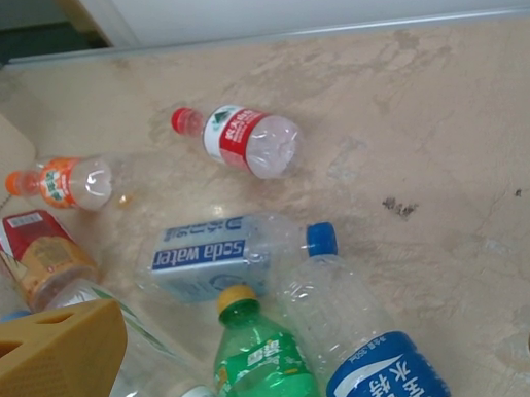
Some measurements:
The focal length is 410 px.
In the end effector's frame, what displacement reaches the green bottle @ <262, 379>? 3.9 centimetres to the left, 15.0 centimetres down, 9.4 centimetres forward
Along the direction of approach, how far does the yellow cap @ <236, 293> lie ahead of the tips? 16.5 centimetres
Does the yellow cap @ <236, 293> lie on the left-hand or right-hand side of the gripper? left
